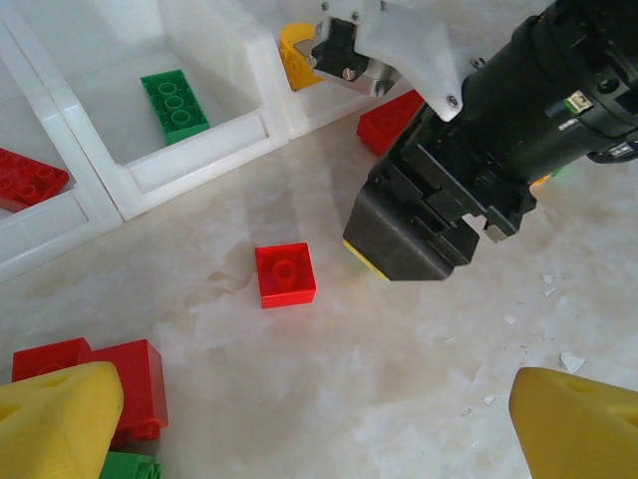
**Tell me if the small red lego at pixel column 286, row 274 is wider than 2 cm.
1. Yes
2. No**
1

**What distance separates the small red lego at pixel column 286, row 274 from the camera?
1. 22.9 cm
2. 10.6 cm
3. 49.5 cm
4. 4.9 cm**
1

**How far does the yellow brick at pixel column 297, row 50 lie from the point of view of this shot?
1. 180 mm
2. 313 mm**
2

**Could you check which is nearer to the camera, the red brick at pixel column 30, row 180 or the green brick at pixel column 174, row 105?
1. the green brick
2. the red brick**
2

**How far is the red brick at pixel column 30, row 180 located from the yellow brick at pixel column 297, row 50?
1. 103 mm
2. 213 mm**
2

